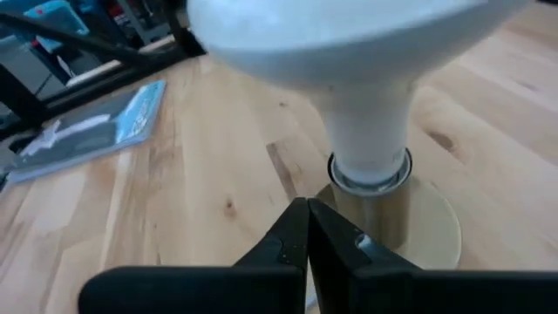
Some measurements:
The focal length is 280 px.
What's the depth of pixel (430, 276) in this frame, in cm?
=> approximately 3.4 centimeters
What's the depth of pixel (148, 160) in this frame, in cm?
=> approximately 33.6 centimeters
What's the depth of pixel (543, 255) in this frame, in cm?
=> approximately 15.8 centimeters
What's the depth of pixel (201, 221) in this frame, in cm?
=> approximately 24.7 centimeters
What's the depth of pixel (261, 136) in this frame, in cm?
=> approximately 30.4 centimeters
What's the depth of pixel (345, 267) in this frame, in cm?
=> approximately 6.1 centimeters
